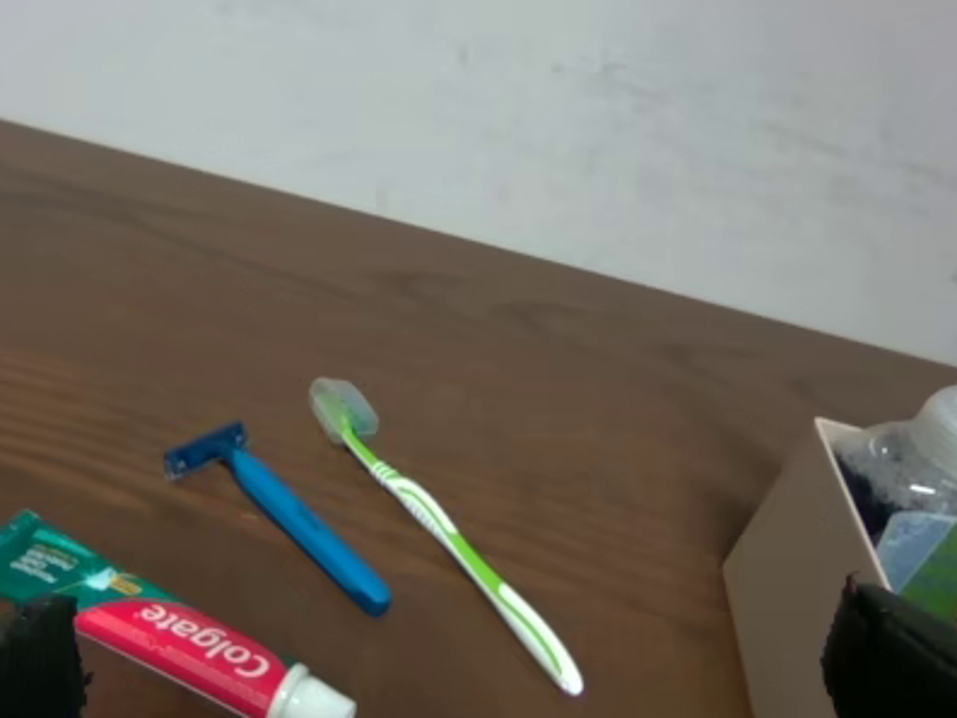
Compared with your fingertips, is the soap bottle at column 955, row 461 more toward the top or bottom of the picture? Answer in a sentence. The soap bottle at column 955, row 461 is closer to the top edge than the fingertips.
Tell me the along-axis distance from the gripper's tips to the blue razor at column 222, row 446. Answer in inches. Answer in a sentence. The remaining forward travel before the fingers are even with the blue razor at column 222, row 446 is 8.7 in.
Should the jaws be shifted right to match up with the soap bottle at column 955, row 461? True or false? True
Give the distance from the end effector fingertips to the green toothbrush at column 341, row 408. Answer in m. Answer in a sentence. The green toothbrush at column 341, row 408 sits 0.293 m from the gripper's fingertips.
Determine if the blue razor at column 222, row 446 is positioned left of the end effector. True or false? True
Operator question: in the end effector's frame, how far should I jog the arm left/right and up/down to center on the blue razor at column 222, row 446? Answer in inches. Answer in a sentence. The sideways and vertical offset from the gripper's axis to the blue razor at column 222, row 446 is 3.8 in to the left and 4.6 in down.
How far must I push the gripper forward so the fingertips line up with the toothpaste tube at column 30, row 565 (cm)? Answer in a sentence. The forward offset of the toothpaste tube at column 30, row 565 from the gripper's fingertips along the gripper's pointing direction is 14.2 cm.
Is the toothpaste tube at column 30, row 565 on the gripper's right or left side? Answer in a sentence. The side of the gripper that the toothpaste tube at column 30, row 565 is on is the left.
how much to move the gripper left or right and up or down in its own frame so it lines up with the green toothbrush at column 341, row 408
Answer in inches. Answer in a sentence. In the gripper's frame, pointing the fingers straight at the green toothbrush at column 341, row 408 calls for a shift of 1.9 in to the left and 4.8 in down.
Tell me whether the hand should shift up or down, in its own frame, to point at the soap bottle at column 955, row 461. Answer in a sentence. In the gripper's frame, pointing straight at the soap bottle at column 955, row 461 requires the gripper to move down.
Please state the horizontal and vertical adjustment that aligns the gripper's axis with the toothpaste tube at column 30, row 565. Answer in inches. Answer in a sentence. The alignment correction needed for the toothpaste tube at column 30, row 565 in the tool frame is 5.7 in to the left and 4.5 in down.
